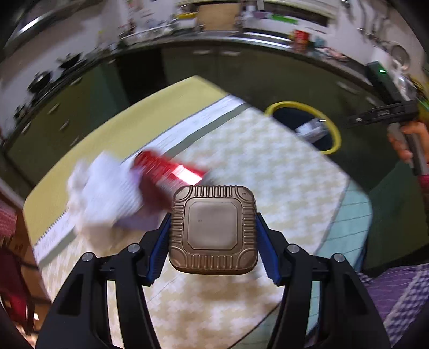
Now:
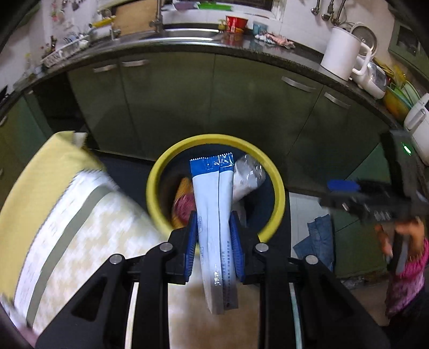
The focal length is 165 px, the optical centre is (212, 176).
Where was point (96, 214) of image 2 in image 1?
[241, 113]
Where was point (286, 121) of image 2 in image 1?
[338, 115]
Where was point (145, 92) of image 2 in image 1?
[234, 77]
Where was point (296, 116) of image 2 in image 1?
[345, 113]
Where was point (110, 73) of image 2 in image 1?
[207, 57]
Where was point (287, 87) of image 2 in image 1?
[339, 88]
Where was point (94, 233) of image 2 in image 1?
[241, 119]
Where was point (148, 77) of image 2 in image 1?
[239, 66]
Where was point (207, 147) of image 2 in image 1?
[291, 110]
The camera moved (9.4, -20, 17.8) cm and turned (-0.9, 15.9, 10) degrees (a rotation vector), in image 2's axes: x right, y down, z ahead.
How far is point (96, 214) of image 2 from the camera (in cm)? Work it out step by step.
Match in image 1: (241, 113)
Lens distortion: too large to triangulate
Estimated depth ~ 17.4 cm
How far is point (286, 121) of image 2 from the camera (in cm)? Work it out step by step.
Match in image 1: (338, 115)
Lens distortion: too large to triangulate
Estimated depth ~ 62.4 cm
